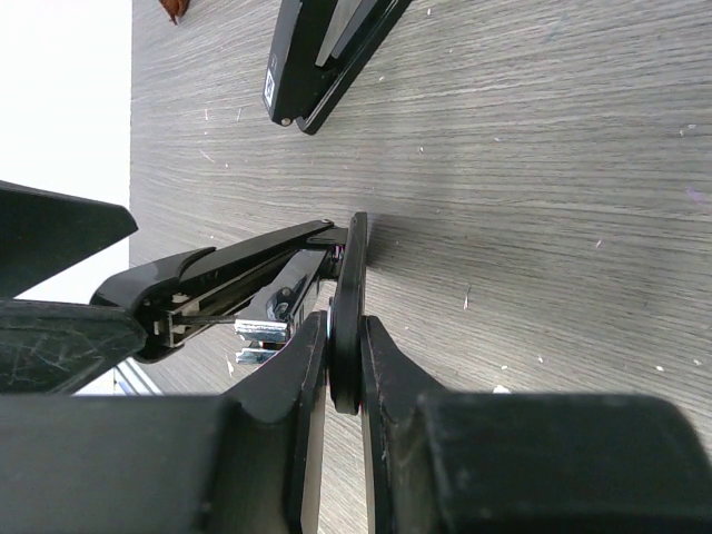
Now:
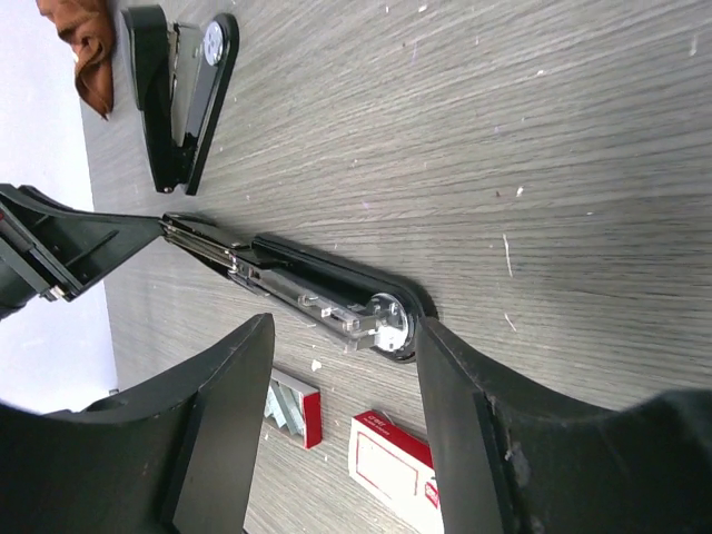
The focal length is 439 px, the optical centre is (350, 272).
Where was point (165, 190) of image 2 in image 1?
[282, 122]
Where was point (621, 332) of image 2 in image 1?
out of view
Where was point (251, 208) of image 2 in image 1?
[423, 166]
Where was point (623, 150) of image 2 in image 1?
out of view
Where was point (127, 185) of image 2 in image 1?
[191, 108]
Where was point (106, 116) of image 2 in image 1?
[175, 18]
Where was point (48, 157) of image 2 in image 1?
[83, 59]
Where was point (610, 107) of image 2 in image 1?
out of view
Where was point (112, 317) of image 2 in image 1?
[135, 259]
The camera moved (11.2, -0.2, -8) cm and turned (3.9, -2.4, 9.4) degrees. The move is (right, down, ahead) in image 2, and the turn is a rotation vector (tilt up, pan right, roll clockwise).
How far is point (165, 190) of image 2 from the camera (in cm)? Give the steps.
Same point in image 1: (282, 122)
Lens distortion: small
With the camera's turn undone = (282, 122) rotated by (-3.9, 2.4, -9.4) degrees = (281, 167)
Disparity in x = 281 − 165 = 116 px
Pixels from centre = 281 − 350 = -69 px
Depth = (focal length × move right − pixels from centre × move ahead) / disparity = (439 × 11.2 − (-69) × (-8)) / 116 = (4916.8 − 552) / 116 = 4364.8 / 116 = 37.6 cm
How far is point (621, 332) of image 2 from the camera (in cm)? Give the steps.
Same point in image 1: out of view, so can't triangulate
Depth ≈ 14.3 cm
